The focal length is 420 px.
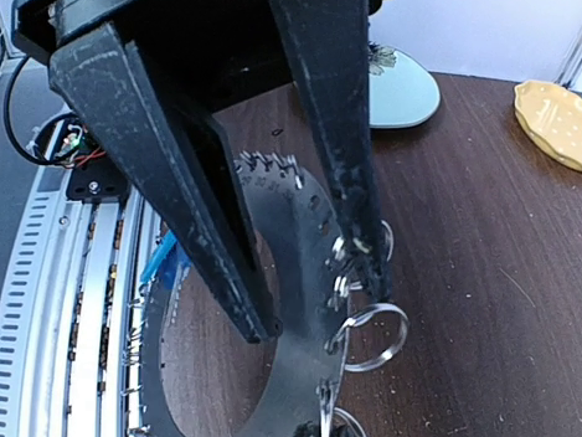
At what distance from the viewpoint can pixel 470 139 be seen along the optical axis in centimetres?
50.7

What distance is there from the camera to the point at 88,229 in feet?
1.273

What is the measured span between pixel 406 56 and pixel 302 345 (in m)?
0.556

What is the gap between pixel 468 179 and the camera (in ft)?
1.520

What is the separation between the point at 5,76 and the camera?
51.6cm

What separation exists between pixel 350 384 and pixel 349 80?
29.3 centimetres

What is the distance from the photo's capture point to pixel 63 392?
0.954 feet

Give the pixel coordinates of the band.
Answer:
(288,294)

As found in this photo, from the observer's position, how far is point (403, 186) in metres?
0.447

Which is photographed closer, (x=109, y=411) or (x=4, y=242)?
(x=109, y=411)

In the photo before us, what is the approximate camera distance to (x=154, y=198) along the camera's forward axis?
83 millimetres

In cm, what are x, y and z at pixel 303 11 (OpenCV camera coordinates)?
(0.2, -3.9, 7.3)

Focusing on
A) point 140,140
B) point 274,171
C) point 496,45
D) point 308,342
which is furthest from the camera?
point 496,45

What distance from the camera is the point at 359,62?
0.250 feet

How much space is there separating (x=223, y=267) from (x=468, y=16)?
0.668m

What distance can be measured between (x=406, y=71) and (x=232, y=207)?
20.61 inches

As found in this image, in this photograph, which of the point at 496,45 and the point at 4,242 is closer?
the point at 4,242

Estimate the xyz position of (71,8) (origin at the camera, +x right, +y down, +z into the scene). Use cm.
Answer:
(-5.0, -4.6, 7.7)
